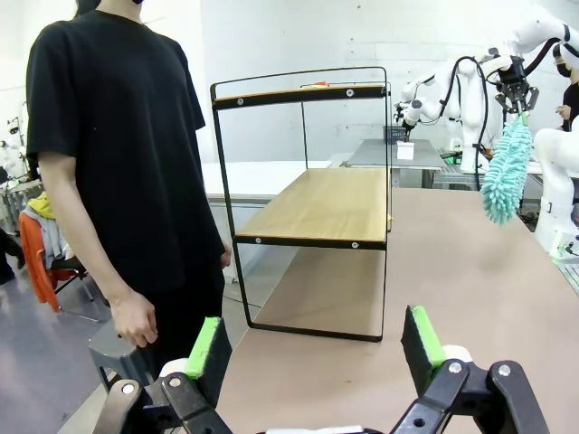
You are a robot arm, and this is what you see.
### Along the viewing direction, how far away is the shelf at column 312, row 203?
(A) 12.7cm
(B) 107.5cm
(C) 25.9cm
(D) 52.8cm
D

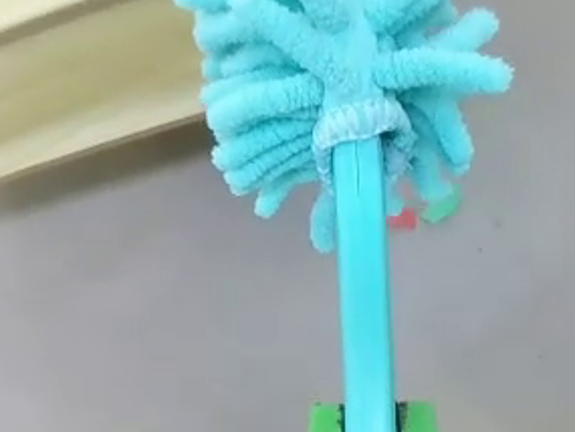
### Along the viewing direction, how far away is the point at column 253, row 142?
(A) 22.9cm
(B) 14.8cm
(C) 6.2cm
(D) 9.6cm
B

